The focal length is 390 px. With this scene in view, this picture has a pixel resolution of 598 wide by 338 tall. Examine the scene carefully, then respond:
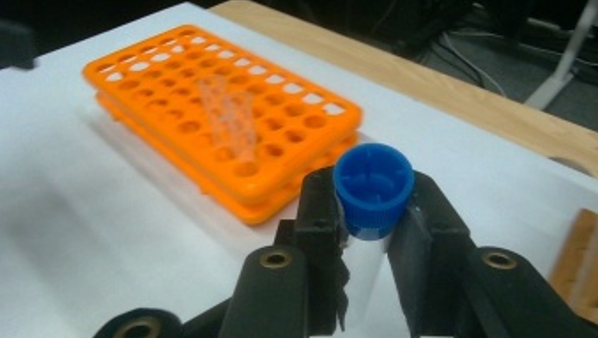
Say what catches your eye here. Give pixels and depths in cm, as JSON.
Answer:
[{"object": "blue cap", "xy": [372, 188], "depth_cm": 8.8}]

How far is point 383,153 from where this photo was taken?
8.4 centimetres

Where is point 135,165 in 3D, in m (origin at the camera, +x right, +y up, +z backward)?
(-0.140, 0.003, -0.341)

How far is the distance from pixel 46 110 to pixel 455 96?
432mm

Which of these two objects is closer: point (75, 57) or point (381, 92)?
point (381, 92)

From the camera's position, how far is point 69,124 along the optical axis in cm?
38.9

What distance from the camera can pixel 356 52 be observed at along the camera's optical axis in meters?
0.51

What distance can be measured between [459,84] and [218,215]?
319 mm

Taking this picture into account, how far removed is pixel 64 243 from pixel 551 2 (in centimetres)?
213.9

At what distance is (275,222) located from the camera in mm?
286

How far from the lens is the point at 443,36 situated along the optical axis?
182.1 centimetres

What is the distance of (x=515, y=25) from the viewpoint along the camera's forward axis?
4.710 ft

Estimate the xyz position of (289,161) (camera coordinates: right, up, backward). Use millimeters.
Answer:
(-6, 5, -263)

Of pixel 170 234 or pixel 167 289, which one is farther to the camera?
pixel 170 234

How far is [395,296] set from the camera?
238 millimetres

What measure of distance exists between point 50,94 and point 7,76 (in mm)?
74

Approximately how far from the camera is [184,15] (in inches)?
22.19

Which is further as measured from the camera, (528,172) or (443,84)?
(443,84)
